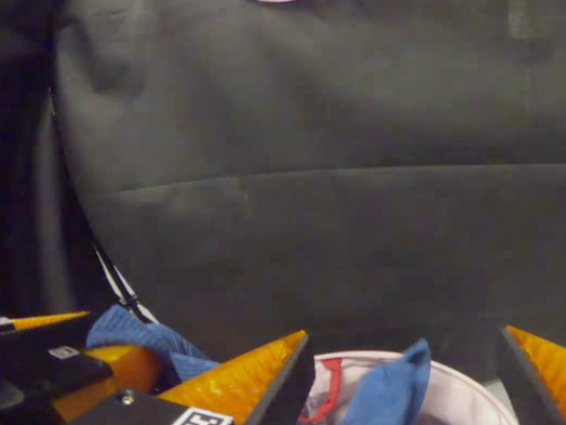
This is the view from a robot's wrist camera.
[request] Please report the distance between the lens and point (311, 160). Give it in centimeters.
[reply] Roughly 51.7 centimeters from the viewpoint.
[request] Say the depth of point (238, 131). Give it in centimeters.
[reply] I'd estimate 52.7 centimeters.
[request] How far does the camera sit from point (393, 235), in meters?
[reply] 0.530 meters, roughly.
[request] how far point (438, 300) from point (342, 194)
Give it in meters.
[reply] ~0.288 meters
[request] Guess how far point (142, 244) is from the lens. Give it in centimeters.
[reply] Roughly 61.6 centimeters.
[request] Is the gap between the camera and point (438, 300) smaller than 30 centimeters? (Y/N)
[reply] N
